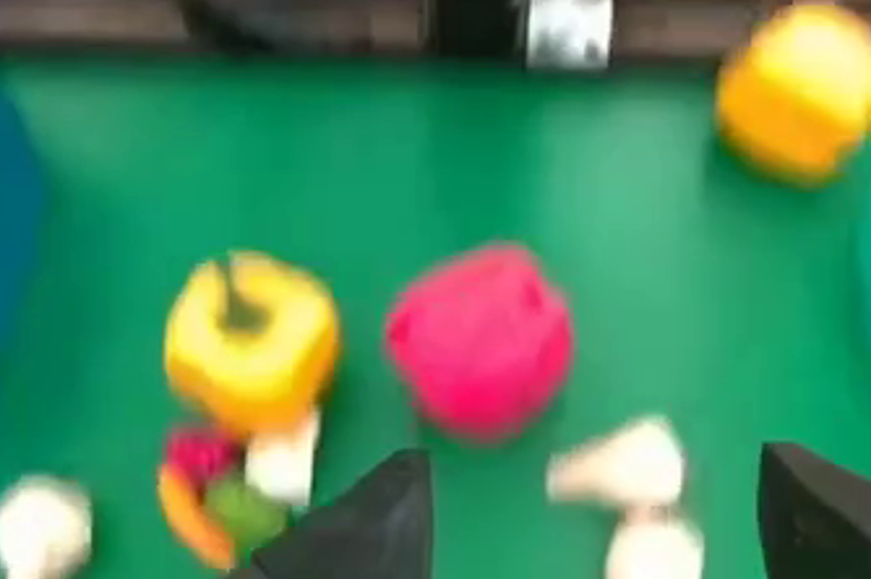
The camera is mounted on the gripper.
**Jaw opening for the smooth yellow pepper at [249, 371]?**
7.7 cm.

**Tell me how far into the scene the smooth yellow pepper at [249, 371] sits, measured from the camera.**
37.2 cm.

